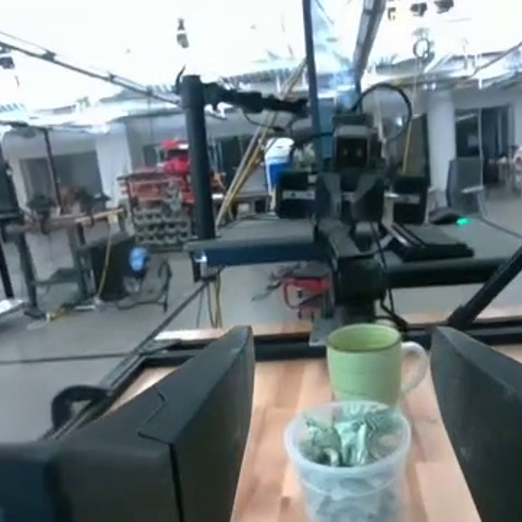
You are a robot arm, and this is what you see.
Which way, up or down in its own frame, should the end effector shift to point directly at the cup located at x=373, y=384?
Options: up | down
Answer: down
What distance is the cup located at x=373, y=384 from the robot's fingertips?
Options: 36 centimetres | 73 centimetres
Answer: 36 centimetres
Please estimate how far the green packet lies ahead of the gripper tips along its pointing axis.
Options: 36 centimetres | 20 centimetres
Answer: 20 centimetres
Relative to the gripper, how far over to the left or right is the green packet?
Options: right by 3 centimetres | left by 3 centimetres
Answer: right by 3 centimetres
